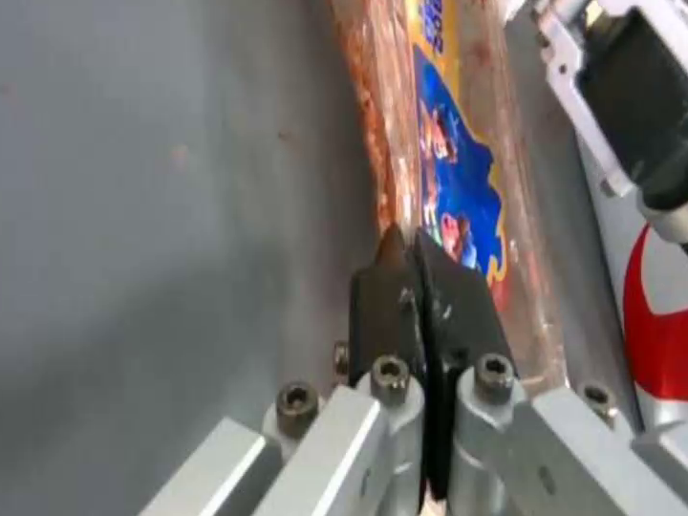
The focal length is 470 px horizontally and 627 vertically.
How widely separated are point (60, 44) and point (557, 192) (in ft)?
0.995

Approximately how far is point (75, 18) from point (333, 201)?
0.078 metres

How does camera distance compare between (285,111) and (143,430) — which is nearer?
(143,430)

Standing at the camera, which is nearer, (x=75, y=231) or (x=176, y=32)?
(x=75, y=231)

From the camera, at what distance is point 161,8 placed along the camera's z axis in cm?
12.6

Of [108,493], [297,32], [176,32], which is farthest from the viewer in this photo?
[297,32]

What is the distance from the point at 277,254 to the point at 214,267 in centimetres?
2.0

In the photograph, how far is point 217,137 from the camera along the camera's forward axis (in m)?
0.128

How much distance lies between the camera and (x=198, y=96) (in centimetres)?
12.7

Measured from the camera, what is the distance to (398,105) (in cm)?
14.7

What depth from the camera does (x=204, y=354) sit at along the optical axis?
11.0 centimetres

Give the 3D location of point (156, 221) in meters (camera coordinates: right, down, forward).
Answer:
(-0.043, -0.006, 0.110)

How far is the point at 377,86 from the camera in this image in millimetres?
147

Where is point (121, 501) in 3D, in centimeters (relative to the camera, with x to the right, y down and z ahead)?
(-4.3, 3.5, 9.1)

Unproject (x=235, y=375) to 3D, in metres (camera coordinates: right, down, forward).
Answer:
(-0.026, 0.021, 0.114)

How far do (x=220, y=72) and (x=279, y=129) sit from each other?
21 mm

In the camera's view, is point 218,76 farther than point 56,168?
Yes

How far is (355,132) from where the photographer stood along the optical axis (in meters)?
0.172

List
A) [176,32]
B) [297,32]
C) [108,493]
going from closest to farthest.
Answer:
[108,493]
[176,32]
[297,32]

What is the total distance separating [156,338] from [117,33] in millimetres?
57

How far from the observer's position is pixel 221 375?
4.39 inches

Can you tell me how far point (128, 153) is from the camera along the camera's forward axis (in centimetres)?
10.9

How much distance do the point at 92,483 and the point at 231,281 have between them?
0.045m
